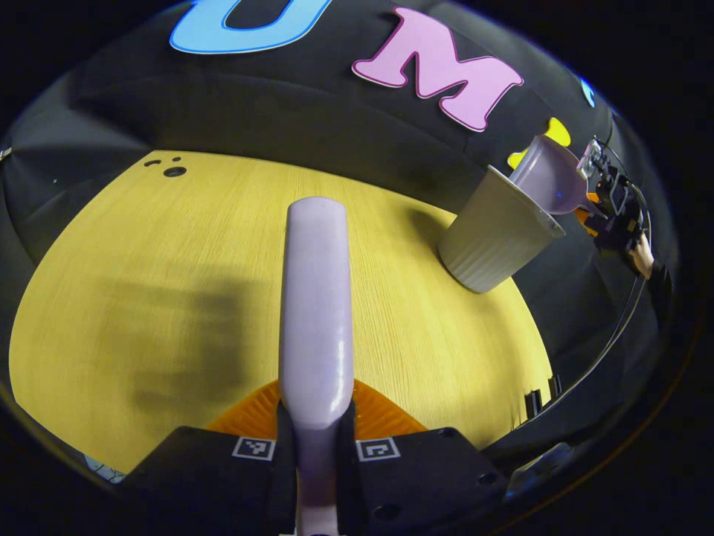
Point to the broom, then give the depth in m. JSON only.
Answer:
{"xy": [314, 312], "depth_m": 0.111}

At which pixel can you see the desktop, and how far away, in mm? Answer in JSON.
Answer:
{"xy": [149, 246], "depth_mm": 255}

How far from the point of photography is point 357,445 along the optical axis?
2.58 inches

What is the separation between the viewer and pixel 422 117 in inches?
18.45

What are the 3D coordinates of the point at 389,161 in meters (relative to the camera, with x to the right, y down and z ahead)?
(0.098, -0.322, 0.583)

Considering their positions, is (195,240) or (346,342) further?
(195,240)

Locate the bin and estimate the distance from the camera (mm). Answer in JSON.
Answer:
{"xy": [496, 232], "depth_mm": 394}

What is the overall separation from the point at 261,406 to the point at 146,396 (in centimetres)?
18.9

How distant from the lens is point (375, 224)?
0.511m

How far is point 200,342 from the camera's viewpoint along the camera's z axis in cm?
21.1

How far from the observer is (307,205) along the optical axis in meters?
0.139

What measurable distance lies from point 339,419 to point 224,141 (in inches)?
26.74

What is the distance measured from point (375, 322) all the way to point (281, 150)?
524 millimetres

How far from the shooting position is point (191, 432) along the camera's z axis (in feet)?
0.169

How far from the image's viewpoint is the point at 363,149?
1.791 feet

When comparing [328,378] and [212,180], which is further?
[212,180]

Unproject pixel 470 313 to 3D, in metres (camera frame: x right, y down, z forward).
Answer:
(0.234, 0.100, 0.438)

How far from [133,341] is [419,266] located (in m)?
0.495

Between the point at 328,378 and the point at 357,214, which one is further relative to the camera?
the point at 357,214

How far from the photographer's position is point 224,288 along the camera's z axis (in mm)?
269
